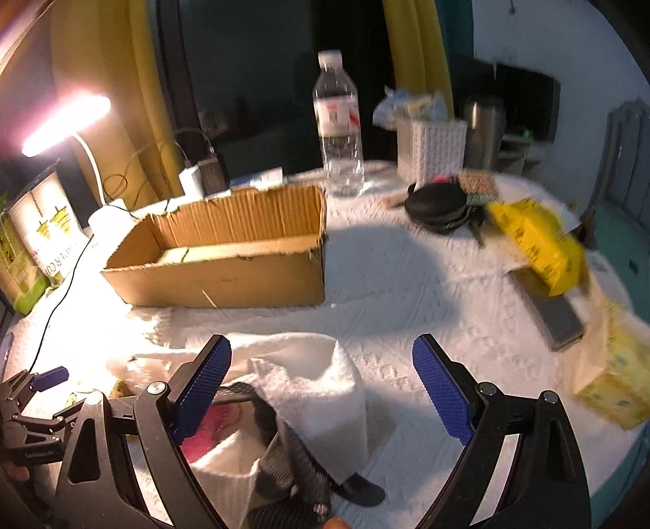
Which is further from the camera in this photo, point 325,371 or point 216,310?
point 216,310

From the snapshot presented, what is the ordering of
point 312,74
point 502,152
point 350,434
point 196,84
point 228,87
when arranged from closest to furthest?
1. point 350,434
2. point 196,84
3. point 228,87
4. point 312,74
5. point 502,152

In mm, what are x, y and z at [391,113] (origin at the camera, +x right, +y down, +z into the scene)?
(128, -283, 388)

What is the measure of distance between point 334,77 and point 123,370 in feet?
1.301

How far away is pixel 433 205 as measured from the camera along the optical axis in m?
0.265

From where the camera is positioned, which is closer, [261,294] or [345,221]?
[261,294]

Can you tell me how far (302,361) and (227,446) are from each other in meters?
0.075

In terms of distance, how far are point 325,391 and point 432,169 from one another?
364 mm

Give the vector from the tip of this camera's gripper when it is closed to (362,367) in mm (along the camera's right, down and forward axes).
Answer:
(30, 40, 47)

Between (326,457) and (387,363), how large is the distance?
0.293 ft

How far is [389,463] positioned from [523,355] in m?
0.140

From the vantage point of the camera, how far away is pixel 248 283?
7.91 inches

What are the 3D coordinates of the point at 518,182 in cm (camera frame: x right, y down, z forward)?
(31.6, -13.4, 29.2)

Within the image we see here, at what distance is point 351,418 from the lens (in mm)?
116

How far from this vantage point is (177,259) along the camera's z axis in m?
0.302

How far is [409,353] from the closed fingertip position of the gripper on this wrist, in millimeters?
89

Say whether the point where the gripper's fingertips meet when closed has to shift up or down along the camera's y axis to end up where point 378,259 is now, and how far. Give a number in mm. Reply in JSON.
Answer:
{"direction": "up", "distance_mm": 43}

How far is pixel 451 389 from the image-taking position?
0.070 metres

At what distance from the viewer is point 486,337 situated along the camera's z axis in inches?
6.77

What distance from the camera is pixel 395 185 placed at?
397 mm

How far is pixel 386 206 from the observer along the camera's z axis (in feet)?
1.109

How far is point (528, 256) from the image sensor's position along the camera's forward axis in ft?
0.704

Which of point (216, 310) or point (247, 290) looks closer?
point (247, 290)

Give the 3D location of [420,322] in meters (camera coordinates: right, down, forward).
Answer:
(0.084, 0.048, 0.198)

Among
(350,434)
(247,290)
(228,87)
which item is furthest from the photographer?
(228,87)

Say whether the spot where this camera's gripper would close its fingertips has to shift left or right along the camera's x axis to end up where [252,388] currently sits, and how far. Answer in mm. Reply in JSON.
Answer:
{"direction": "left", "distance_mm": 39}

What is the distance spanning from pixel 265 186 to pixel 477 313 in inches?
14.15
